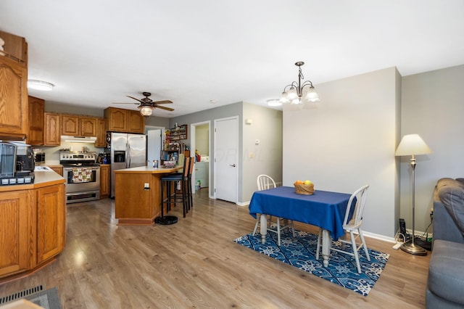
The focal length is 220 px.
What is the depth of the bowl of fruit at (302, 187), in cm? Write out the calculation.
Edge pixels: (294, 187), (314, 187)
True size ≈ 24.3 cm
Size in pixels = 314 - 294 = 20 px
Depth = focal length · true size / size in pixels = 220 · 24.3 / 20 = 267.3 cm
